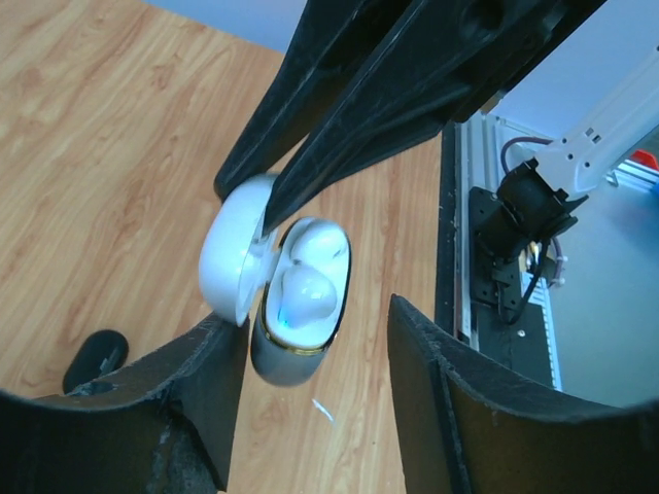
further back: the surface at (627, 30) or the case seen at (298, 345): the surface at (627, 30)
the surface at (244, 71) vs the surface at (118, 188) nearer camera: the surface at (118, 188)
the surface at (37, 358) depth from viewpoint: 15 in
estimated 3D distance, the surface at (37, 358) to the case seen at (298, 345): 15 in
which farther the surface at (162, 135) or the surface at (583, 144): the surface at (162, 135)
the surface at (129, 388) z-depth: 3 in
